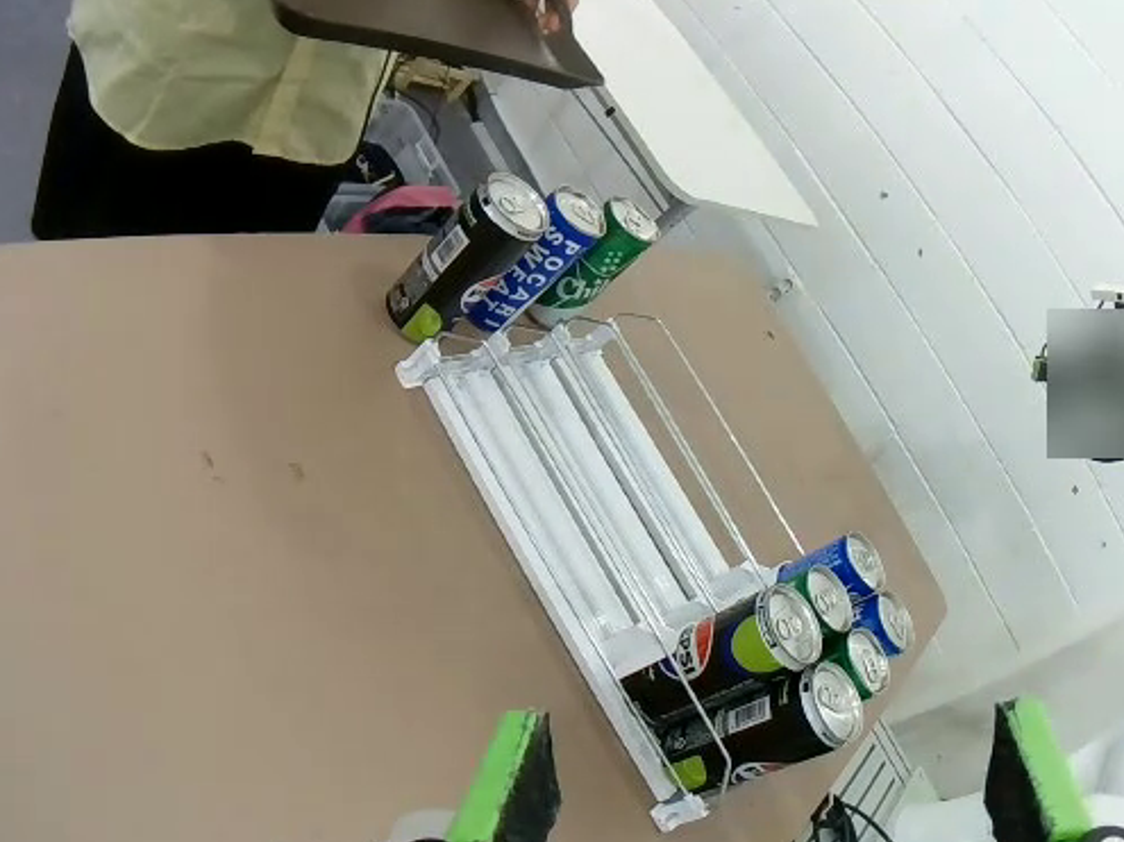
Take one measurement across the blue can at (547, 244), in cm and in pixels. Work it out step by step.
Real span ~ 13.3 cm
Endpoints: (470, 322), (592, 200)
Span in the image = sqrt((592 - 470)**2 + (322 - 200)**2) = 173 px
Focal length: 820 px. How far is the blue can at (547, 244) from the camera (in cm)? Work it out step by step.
Depth = focal length * real span / span in the image = 820 * 13.3 / 173 = 63.0 cm
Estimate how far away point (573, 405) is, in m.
0.687
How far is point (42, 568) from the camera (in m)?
0.325
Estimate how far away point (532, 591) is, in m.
0.562
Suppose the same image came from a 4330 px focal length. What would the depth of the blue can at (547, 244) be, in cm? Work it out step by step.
Depth = focal length * real span / span in the image = 4330 * 13.3 / 173 = 332.9 cm
